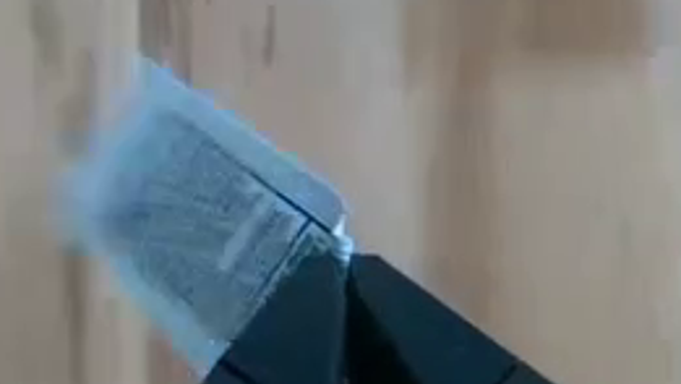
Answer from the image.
1. Guess how far the spot at (463, 288) is from the lens. Answer in inches. A rough figure will do.
6 in
2. Which is further into the scene, the spot at (348, 262) or the spot at (494, 257)?
the spot at (494, 257)
3. Work out how far the spot at (583, 186) is from the camera's viewpoint. Answer in inches. A rough figure will do.
6 in
4. Is the spot at (536, 267) less than 4 in from the camera? Reply YES or NO.
NO
5. Estimate the camera's range to the spot at (113, 90). Answer in inches. A rough figure will do.
5 in
6. Estimate the real-world distance between the spot at (63, 254) and the spot at (494, 257). Answer in inches. A rough figure will do.
3 in
7. Estimate how far the spot at (536, 267) lies from the spot at (348, 262) in the physical scene. Answer in inches. A rough figure will do.
2 in
